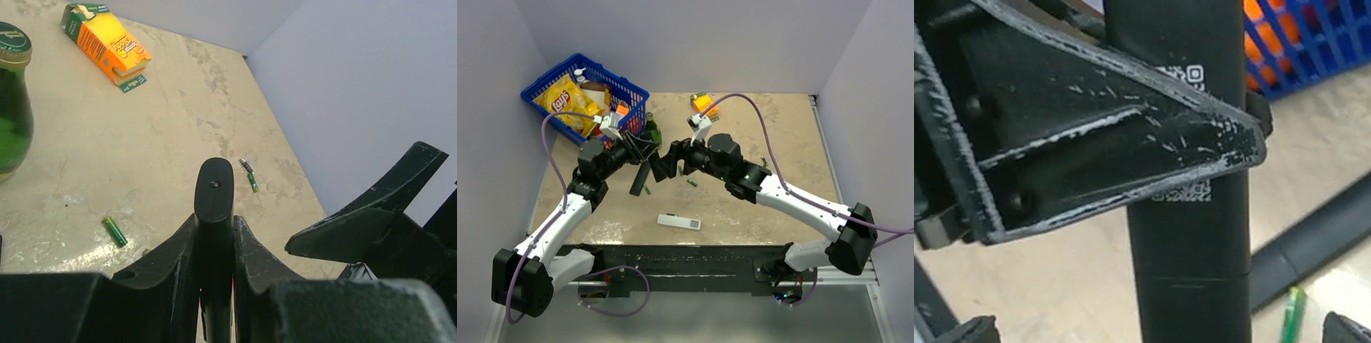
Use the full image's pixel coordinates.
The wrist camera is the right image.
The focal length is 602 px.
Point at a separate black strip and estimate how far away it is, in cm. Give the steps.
Position in the image: (1335, 235)
Endpoints: (1307, 215), (1337, 258)
Apparent size = √((1337 − 1307)² + (258 − 215)²) = 52 px
True size ≈ 3.7 cm
Depth = focal length × true size ÷ apparent size = 602 × 3.7 ÷ 52 = 42.8 cm
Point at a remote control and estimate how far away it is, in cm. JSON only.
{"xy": [1192, 324], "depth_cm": 20.0}
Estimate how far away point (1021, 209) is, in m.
0.18
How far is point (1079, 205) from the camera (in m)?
0.17
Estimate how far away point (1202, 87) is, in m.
0.17
